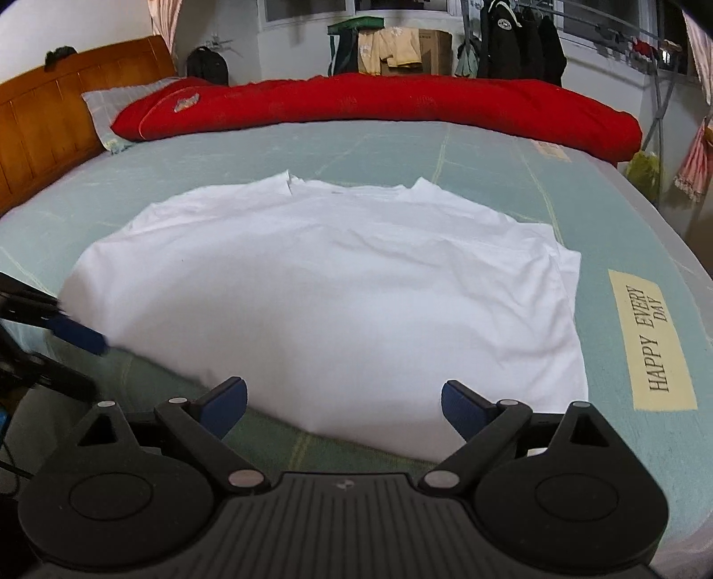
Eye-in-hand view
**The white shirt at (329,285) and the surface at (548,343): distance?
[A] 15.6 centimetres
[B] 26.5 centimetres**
A

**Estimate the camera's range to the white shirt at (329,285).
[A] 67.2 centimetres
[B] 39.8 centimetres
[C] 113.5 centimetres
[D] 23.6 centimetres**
D

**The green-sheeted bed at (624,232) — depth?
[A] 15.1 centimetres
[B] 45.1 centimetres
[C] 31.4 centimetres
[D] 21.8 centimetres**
C

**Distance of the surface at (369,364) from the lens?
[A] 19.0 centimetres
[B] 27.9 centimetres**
A

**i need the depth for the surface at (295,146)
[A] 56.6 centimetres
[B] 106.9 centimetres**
A

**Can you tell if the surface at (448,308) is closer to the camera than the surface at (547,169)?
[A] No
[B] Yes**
B

